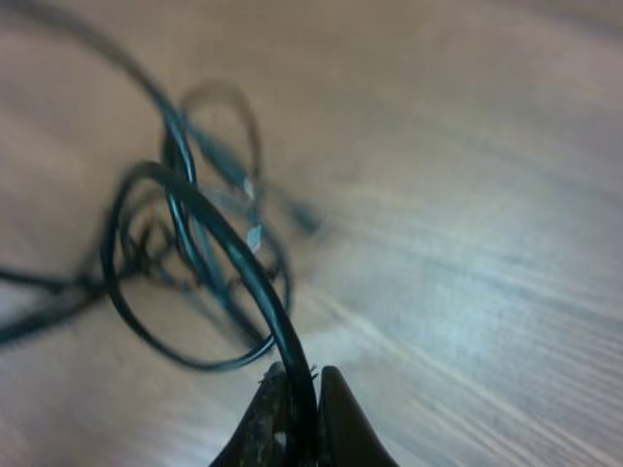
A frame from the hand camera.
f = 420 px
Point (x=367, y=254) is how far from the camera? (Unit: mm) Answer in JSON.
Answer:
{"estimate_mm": 420}
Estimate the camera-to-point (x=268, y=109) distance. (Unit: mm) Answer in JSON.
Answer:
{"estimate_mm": 474}
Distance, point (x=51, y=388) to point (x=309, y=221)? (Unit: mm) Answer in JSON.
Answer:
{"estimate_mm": 330}
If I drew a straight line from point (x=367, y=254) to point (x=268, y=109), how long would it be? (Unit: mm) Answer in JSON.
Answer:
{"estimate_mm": 199}
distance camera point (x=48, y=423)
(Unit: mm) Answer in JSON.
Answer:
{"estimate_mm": 445}
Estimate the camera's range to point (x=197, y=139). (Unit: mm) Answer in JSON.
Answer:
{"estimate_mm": 483}
